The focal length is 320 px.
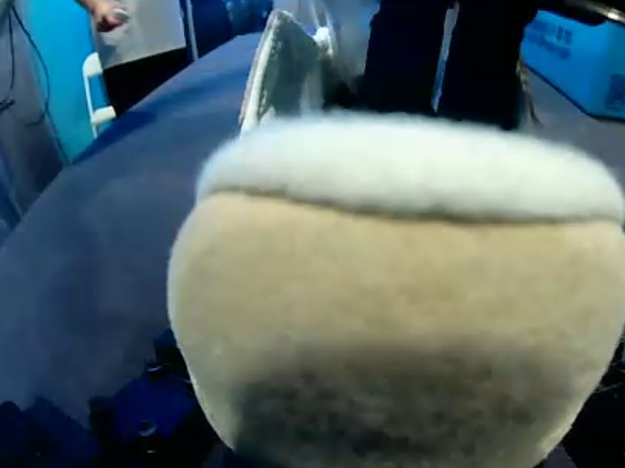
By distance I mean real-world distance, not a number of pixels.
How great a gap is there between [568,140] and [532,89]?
14.8 cm

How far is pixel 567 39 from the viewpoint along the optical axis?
267mm

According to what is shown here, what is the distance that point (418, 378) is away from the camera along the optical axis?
0.128ft

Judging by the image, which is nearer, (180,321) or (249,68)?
(180,321)

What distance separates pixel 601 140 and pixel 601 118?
2.87 inches

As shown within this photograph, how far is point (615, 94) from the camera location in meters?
0.227

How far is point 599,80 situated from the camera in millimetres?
229

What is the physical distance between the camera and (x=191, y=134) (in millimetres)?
312

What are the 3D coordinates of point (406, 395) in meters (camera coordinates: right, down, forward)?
(0.012, 0.023, 0.040)

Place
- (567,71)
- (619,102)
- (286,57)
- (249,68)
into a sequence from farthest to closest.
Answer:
(249,68) → (567,71) → (619,102) → (286,57)

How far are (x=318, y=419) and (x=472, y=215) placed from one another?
38 millimetres

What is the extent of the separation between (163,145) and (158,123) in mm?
75

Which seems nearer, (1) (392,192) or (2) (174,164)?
(1) (392,192)

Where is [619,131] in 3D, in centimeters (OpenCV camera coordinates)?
(34.2, -10.9, 22.8)

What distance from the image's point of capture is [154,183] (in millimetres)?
253

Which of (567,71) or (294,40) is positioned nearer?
(294,40)

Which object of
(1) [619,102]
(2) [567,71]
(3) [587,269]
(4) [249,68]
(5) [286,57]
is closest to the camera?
(3) [587,269]

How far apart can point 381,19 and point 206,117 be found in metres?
0.305

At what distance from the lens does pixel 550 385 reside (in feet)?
0.114

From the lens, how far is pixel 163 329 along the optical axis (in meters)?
0.152

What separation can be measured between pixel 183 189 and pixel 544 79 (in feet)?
1.631

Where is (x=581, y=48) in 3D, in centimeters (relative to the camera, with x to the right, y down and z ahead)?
(32.0, -22.6, 24.4)

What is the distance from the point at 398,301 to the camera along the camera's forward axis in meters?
0.038
